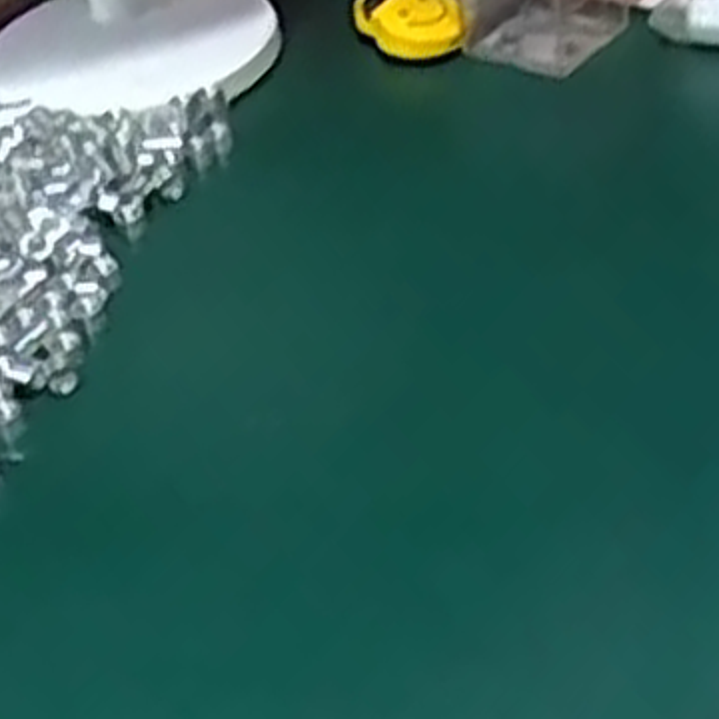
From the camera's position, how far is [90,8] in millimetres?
746

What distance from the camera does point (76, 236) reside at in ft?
1.95

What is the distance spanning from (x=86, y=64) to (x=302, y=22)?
0.11m

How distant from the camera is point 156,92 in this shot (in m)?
0.68

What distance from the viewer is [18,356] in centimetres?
54.1

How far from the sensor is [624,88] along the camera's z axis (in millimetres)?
677

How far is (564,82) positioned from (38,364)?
0.28 meters

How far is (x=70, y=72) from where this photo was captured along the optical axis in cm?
70.9

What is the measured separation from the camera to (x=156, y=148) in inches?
25.38

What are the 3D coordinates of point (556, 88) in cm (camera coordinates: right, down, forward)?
(8.9, -12.3, 68.6)

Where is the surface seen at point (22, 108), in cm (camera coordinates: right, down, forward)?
(-14.5, -10.8, 65.8)

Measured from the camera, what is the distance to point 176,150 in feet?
2.12

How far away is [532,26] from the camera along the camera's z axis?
69.0cm

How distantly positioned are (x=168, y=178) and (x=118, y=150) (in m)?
0.03

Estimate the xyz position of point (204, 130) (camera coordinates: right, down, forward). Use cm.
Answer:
(-6.7, -9.9, 65.8)
